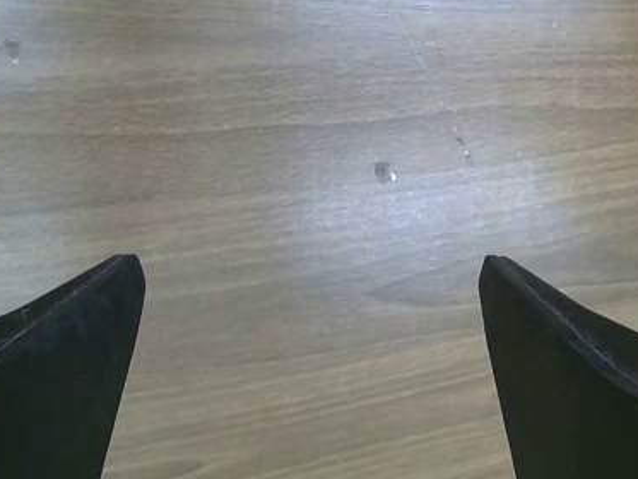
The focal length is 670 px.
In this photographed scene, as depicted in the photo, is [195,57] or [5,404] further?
[195,57]

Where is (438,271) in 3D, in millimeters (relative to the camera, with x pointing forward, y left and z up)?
(313, -56, -14)

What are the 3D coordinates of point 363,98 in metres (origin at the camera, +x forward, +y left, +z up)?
(0.275, -0.018, 0.059)

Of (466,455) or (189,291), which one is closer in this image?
(189,291)

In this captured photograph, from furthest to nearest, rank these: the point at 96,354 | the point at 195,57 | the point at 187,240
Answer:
the point at 187,240 → the point at 195,57 → the point at 96,354

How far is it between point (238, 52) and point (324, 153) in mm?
54

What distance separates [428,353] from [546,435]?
0.220 metres

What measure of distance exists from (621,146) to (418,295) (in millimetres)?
126

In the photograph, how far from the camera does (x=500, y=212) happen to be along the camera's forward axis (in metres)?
0.313

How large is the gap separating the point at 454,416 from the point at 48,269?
20.5cm

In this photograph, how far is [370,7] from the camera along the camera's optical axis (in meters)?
0.264

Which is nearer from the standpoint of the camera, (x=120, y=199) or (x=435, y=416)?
(x=120, y=199)

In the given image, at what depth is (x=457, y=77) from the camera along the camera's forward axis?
0.934 ft

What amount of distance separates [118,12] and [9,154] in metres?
0.065

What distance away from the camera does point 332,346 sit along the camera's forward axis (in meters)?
0.308

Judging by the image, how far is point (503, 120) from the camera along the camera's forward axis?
0.299 m

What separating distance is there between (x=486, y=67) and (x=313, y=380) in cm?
16.0

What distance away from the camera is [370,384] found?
0.321 metres

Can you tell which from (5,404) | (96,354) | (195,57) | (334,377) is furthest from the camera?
(334,377)

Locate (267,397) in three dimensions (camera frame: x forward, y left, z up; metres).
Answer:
(0.306, 0.023, -0.070)

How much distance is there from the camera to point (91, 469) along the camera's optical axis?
0.126 metres

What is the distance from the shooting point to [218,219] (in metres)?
0.273

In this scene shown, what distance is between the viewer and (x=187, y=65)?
0.250m
